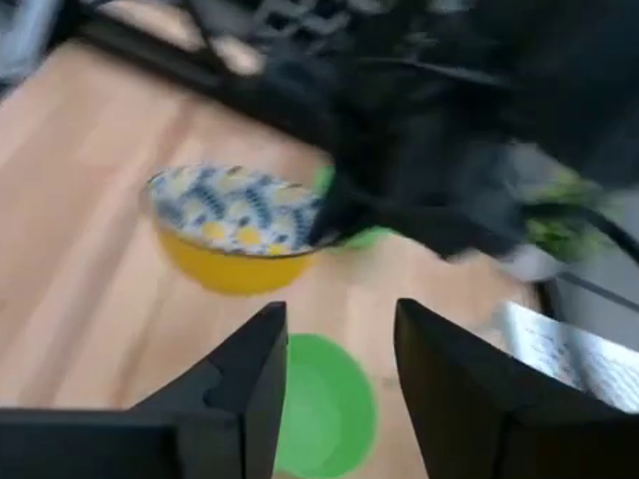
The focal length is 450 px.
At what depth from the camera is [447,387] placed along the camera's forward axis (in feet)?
0.254

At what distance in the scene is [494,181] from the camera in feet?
0.665

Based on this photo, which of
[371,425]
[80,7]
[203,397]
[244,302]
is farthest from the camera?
[80,7]

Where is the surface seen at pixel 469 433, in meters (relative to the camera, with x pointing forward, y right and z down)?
(0.070, 0.023, 0.030)

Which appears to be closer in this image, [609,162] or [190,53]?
[609,162]

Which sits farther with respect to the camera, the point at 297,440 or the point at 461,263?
the point at 461,263

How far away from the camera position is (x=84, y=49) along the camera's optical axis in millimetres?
568

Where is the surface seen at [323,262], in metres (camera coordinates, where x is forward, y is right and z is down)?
(0.538, 0.004, 0.027)

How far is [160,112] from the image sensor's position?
1.849 feet

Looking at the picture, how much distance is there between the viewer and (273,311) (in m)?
0.098

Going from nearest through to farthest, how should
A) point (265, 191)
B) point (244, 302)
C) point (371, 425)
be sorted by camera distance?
point (265, 191) → point (371, 425) → point (244, 302)

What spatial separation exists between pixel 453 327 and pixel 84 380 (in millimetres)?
350

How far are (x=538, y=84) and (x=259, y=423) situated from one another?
0.425 ft

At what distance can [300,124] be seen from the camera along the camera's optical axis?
0.643 m

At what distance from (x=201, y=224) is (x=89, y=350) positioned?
159mm

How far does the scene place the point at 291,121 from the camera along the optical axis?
25.12 inches

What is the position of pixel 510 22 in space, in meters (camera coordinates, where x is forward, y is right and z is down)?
(0.163, 0.067, -0.077)

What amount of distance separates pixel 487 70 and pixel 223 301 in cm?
33.5

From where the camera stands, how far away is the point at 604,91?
0.135 m

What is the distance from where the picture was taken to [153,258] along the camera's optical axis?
438mm

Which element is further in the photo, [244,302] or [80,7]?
[80,7]

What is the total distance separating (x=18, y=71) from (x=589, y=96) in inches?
22.78

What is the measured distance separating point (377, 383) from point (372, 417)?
83mm
